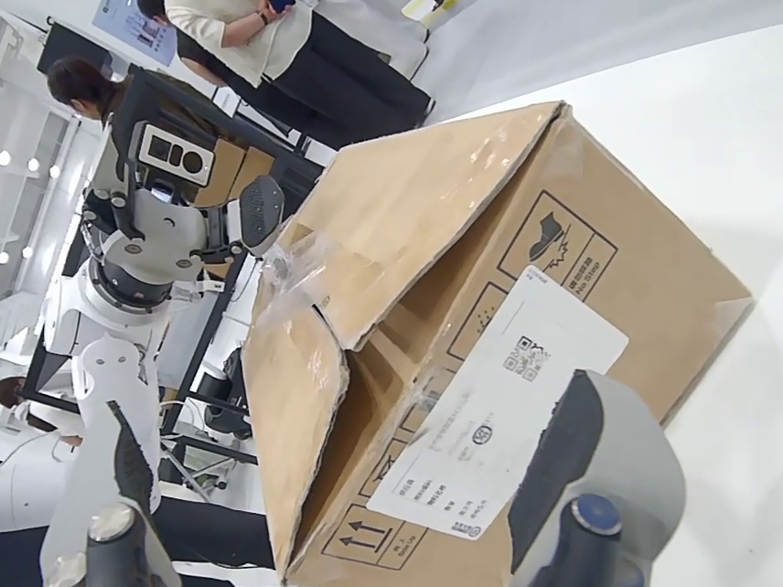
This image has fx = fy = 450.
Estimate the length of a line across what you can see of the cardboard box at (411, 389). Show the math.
True span ≈ 23.6 cm
Edges: (274, 547), (614, 158)
Span in pixels = √((614 − 274)² + (547 − 158)²) = 517 px
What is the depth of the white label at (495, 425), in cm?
21.8
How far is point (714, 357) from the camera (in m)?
0.234
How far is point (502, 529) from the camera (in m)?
0.243
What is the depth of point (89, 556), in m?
0.071
